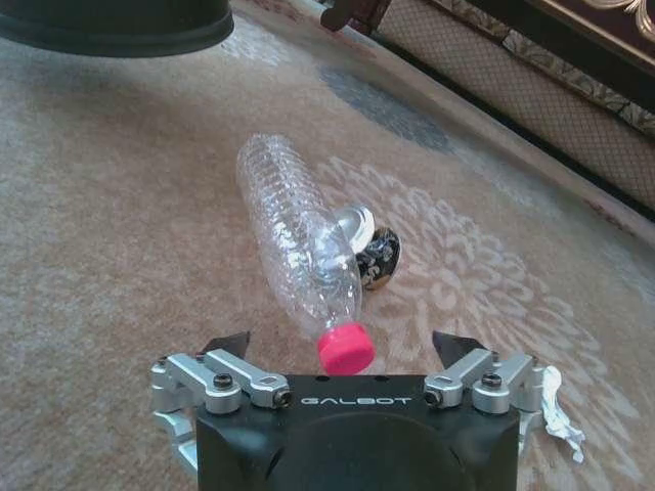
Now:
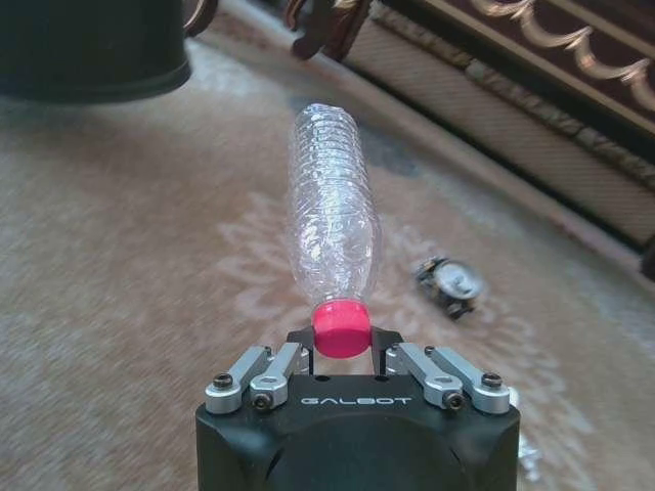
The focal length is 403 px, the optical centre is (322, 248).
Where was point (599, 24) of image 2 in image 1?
out of view
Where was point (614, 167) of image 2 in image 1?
out of view
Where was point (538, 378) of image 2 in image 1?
[580, 360]
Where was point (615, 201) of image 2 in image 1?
out of view
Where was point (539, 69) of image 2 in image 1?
[591, 34]
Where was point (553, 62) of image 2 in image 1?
[604, 28]
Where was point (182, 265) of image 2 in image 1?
[219, 228]
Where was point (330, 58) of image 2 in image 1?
[359, 31]
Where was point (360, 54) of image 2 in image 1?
[391, 26]
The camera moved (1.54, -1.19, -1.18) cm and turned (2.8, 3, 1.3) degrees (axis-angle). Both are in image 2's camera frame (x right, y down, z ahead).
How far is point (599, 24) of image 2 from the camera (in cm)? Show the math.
Same point in image 1: out of view, so can't triangulate
Depth ≈ 66.9 cm
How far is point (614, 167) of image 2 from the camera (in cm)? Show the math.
Same point in image 1: out of view, so can't triangulate
Depth ≈ 168.6 cm
